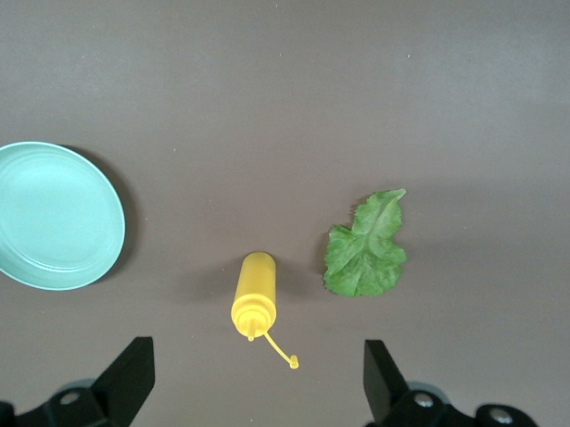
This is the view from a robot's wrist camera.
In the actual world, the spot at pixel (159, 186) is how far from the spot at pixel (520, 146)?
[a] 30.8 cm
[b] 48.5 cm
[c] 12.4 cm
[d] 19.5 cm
b
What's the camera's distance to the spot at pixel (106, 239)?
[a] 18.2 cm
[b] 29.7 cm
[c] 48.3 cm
c
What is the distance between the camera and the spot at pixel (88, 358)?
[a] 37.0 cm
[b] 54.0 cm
b
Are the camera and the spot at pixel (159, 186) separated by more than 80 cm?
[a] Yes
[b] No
b
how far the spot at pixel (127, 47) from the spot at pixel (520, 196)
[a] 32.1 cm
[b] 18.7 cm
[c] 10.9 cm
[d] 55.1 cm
d
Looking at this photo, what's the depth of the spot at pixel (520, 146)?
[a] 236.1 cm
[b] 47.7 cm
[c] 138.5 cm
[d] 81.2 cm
b
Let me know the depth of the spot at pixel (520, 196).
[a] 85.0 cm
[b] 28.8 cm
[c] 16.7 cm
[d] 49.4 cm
d
